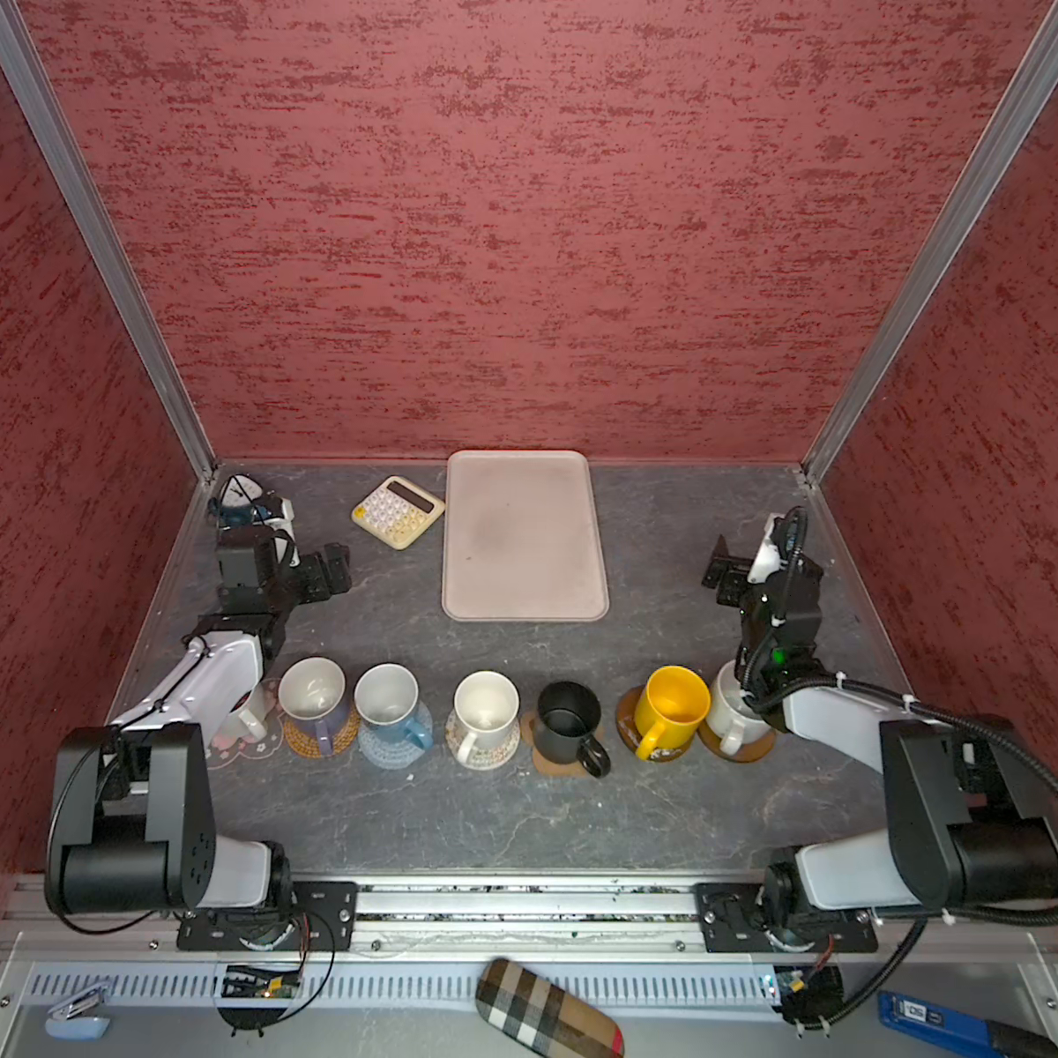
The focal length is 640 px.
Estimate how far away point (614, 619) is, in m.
1.031
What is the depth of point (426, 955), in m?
0.738
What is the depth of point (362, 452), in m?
1.268
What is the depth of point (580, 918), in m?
0.772
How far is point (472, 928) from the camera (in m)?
0.755
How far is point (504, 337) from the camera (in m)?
1.043
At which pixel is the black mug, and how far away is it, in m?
(567, 712), 0.901 m
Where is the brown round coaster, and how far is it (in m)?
(750, 751), 0.876 m
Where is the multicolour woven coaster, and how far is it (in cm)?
(483, 756), 87.5 cm
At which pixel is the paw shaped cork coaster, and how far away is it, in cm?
(545, 769), 87.3 cm
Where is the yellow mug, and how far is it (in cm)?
(671, 705), 90.0 cm
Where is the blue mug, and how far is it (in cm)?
(386, 696), 88.7 cm
